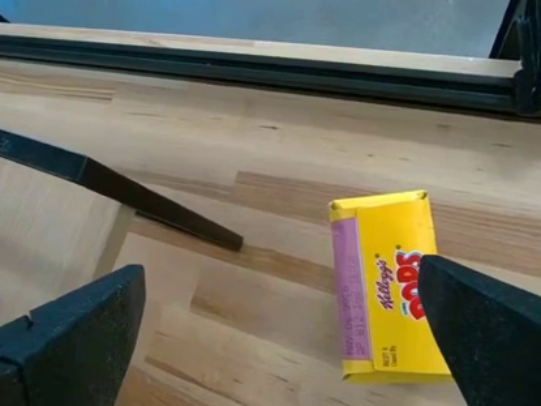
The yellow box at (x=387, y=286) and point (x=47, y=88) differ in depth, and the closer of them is the yellow box at (x=387, y=286).
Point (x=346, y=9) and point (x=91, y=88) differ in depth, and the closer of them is point (x=91, y=88).
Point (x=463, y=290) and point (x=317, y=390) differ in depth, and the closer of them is point (x=463, y=290).
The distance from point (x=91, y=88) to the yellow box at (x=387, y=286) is 35.5 cm.
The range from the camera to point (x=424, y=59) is 31.2 cm.
